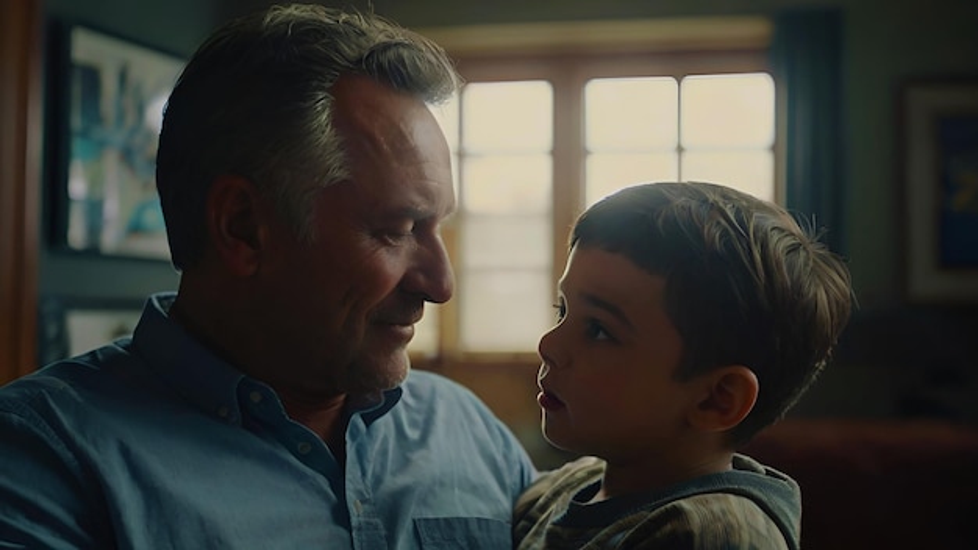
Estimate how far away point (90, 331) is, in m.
3.871
